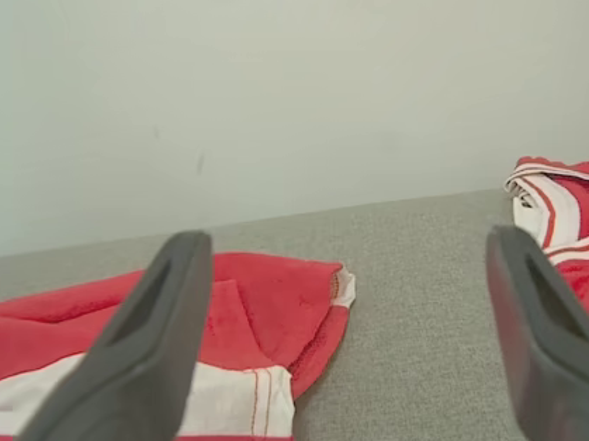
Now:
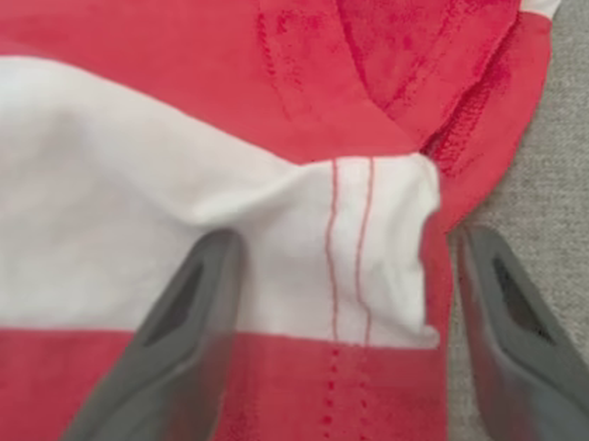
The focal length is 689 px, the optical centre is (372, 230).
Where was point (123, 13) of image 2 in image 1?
hidden
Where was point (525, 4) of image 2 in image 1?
[336, 302]
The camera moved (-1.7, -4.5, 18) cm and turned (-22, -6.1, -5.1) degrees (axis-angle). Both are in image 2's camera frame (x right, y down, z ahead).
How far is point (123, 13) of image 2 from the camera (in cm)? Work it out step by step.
Same point in image 1: hidden, so can't triangulate
Estimated depth ≈ 15.7 cm
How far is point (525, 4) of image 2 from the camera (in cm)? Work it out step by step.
Same point in image 1: (336, 302)
Lens distortion: small
Without the rotation = (336, 302) rotated by (22, 6.1, 5.1) degrees = (416, 32)
Shift in x = 416 - 525 = -109 px
Pixels from centre = 416 - 372 = 44 px
Depth = (focal length * move right - pixels from centre * move ahead) / shift = (689 * (-1.7) - 44 * 18) / (-109) = (-1171.3 - 792) / (-109) = -1963.3 / (-109) = 18.0 cm
